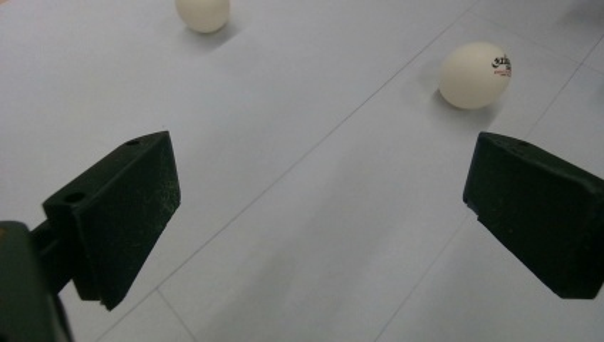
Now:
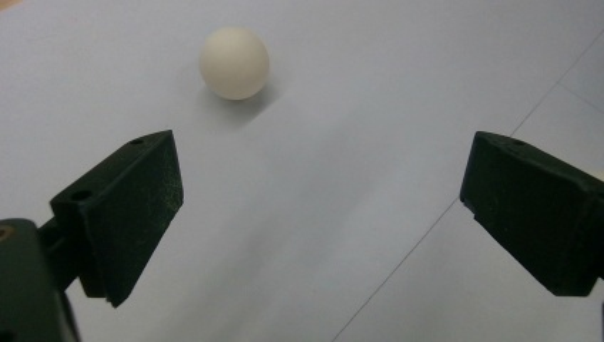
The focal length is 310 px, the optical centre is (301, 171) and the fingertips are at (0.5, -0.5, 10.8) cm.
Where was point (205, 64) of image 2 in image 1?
[181, 6]
